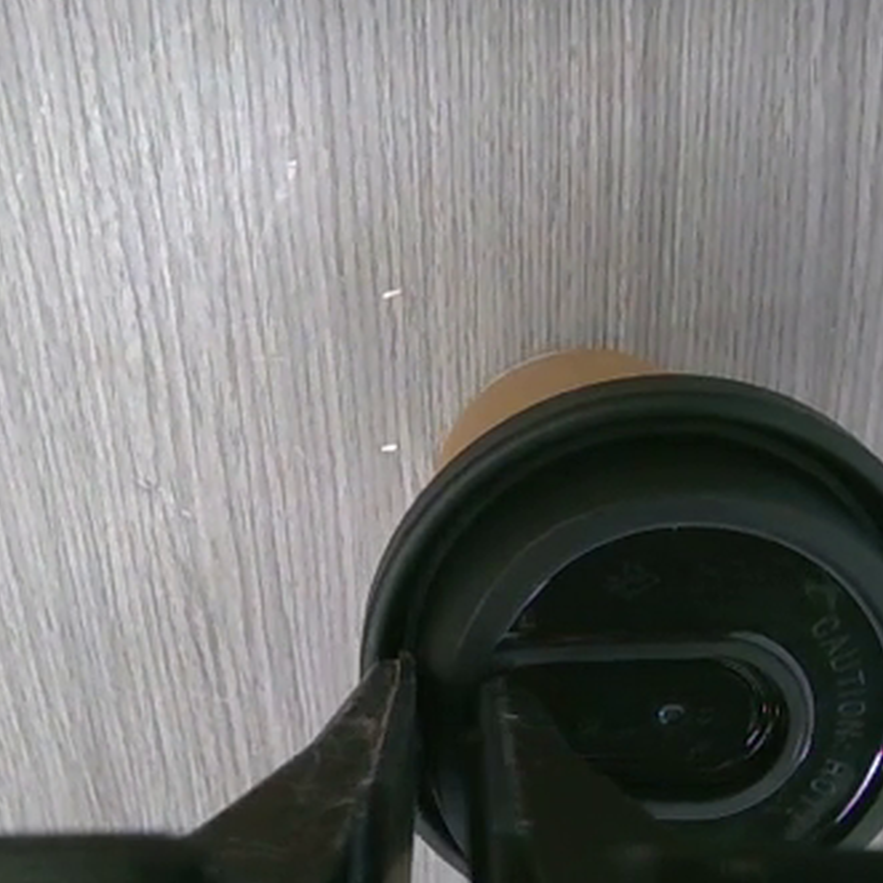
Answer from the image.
> What distance is the round black lid @ (732, 590) from the robot's fingertips? A rough figure will do.
Approximately 4 cm.
